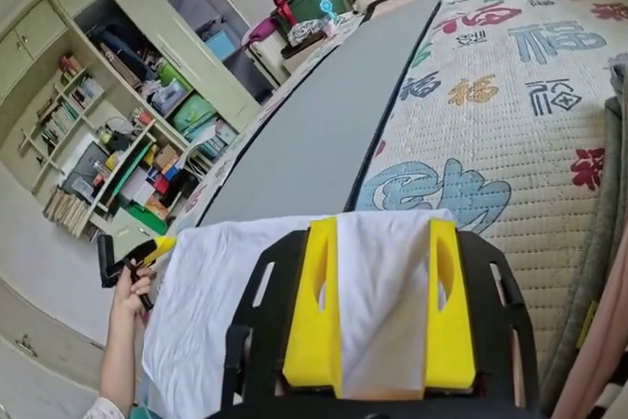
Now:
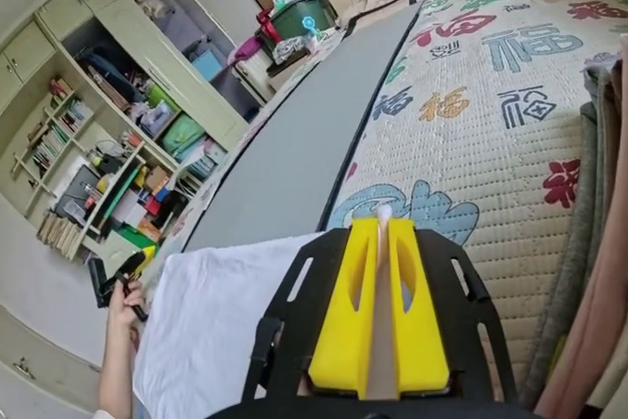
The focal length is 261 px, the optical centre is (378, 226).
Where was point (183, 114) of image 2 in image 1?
[195, 93]
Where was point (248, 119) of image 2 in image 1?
[260, 101]
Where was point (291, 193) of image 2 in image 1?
[317, 168]
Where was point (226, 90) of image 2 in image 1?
[239, 71]
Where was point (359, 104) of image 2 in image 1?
[385, 86]
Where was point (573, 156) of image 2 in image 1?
[598, 145]
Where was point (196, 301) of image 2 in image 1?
[214, 273]
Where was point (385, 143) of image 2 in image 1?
[414, 123]
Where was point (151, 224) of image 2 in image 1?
[159, 202]
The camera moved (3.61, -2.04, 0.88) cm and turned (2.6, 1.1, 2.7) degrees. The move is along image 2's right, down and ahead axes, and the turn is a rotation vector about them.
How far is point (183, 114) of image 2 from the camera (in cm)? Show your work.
In image 1: (195, 93)
Lens distortion: too large to triangulate
Depth by eye ≈ 255.8 cm
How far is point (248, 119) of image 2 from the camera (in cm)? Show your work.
In image 1: (260, 101)
Lens distortion: too large to triangulate
Depth by eye ≈ 333.4 cm
